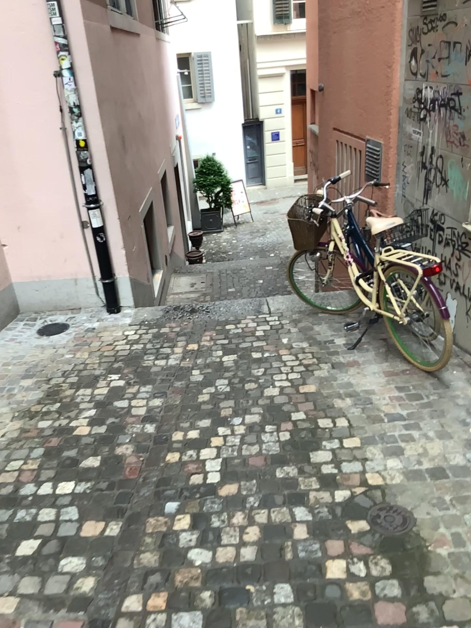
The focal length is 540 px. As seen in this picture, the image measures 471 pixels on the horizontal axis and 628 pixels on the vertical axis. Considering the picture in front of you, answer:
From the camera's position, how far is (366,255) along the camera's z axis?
3.96 m

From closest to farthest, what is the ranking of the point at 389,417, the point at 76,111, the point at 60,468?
the point at 60,468 < the point at 389,417 < the point at 76,111

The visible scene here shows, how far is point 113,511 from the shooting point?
2403mm

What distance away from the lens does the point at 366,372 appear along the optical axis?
3.46m

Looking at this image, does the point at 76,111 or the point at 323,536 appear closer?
the point at 323,536

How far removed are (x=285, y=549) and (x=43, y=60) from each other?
12.8ft

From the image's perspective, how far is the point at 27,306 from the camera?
16.3 feet

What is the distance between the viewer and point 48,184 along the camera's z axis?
454 cm

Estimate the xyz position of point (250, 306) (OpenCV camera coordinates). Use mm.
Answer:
(138, -71, 4898)

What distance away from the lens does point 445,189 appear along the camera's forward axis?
12.0ft

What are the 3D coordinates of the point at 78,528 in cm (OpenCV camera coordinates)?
(-67, 92, 231)

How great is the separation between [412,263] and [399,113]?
4.12 ft

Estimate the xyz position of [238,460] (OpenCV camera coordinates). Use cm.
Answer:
(1, 73, 268)

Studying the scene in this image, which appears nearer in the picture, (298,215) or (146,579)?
(146,579)

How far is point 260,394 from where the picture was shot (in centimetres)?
330

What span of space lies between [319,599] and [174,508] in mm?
773

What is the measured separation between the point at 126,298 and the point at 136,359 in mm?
1147

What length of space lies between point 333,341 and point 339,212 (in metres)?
1.02

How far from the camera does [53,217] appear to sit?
15.3 feet

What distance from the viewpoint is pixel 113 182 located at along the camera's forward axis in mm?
4640

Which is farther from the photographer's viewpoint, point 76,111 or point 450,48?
point 76,111

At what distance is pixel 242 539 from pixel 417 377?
1666mm

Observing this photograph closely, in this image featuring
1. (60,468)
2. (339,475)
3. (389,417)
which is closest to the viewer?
(339,475)
